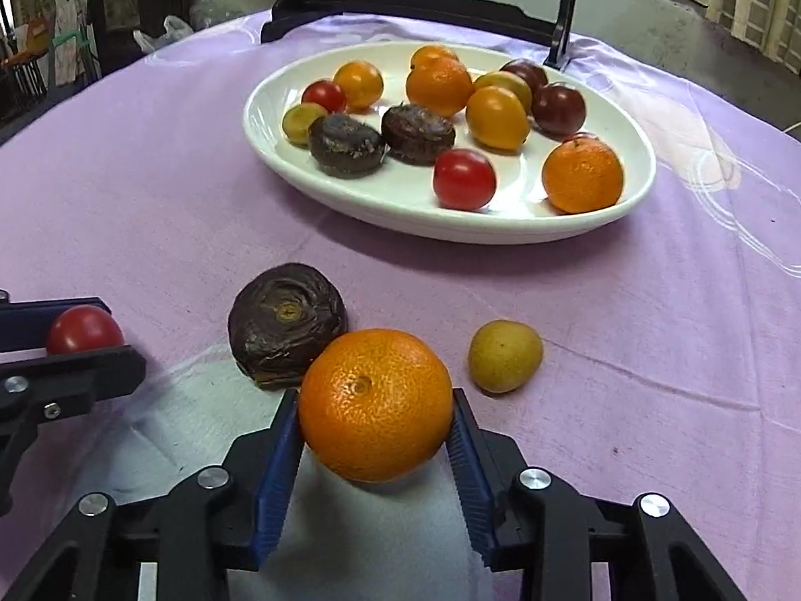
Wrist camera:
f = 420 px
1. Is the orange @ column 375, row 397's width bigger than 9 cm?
no
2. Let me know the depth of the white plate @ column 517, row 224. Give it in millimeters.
about 148 mm
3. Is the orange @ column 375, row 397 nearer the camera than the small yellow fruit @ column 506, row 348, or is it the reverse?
the orange
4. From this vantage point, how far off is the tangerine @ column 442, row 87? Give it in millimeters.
about 240 mm
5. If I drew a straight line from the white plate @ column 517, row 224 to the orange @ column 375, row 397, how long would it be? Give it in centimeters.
about 8.8 cm
